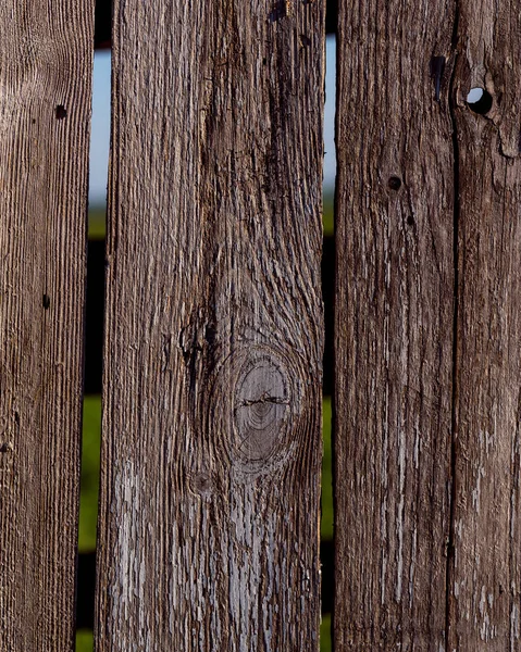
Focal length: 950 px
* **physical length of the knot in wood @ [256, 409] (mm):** 93
